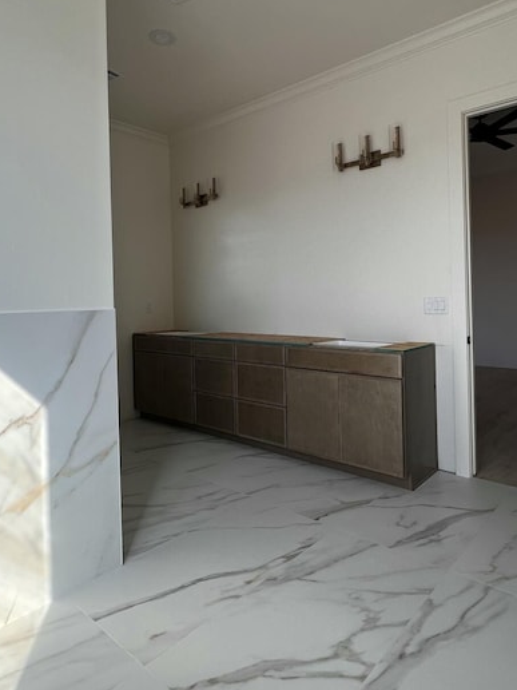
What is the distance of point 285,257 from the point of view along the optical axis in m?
3.98

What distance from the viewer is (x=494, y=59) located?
107 inches

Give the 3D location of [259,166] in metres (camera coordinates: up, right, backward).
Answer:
(1.57, 0.01, -4.09)

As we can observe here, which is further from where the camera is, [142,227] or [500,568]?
[142,227]

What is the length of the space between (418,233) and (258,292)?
1.54 metres

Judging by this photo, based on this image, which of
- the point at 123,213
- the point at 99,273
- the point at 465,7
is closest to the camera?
the point at 99,273

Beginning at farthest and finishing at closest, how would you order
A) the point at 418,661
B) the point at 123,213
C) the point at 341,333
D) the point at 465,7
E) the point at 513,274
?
the point at 513,274 > the point at 123,213 > the point at 341,333 > the point at 465,7 > the point at 418,661

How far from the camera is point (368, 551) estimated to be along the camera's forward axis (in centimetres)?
228

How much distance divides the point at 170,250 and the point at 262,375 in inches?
82.0

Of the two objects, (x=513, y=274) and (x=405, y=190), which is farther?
(x=513, y=274)

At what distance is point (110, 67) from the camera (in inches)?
132

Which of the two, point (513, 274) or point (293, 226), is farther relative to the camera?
point (513, 274)

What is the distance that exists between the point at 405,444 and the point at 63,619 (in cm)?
191

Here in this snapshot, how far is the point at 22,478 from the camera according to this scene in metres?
1.85

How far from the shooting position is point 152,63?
327 centimetres

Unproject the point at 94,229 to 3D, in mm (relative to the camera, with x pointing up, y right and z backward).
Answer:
(495, -691, -2002)

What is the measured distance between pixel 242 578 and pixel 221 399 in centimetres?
195

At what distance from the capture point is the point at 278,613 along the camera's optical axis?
1.86m

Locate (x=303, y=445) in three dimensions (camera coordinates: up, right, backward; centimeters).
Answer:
(-67, 31, -339)

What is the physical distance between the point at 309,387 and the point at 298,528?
104 centimetres

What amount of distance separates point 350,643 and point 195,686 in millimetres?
516

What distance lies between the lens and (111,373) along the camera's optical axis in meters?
2.10

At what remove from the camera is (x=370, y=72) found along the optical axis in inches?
129
